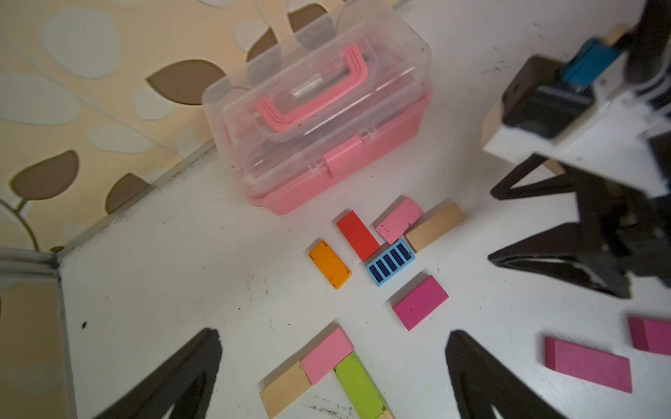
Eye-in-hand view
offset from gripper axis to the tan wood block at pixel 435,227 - Right: 13 cm; down: 6 cm.
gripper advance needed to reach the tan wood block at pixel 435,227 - 19 cm.
